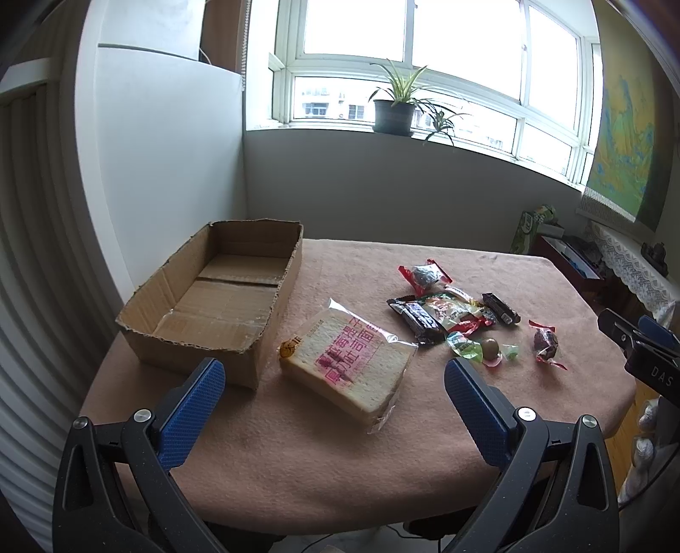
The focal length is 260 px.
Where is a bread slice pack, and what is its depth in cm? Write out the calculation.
Position in the image: (341, 356)
Edge pixels: (294, 335), (398, 391)
Apparent size = √((398 − 294)² + (391 − 335)²) = 118 px
True size ≈ 10.8 cm
Distance = focal length × true size ÷ apparent size = 260 × 10.8 ÷ 118 = 23.8 cm
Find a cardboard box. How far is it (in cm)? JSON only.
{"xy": [216, 300], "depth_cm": 32.8}
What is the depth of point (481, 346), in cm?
27.4
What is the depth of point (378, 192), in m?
0.86
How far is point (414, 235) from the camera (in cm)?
95.4
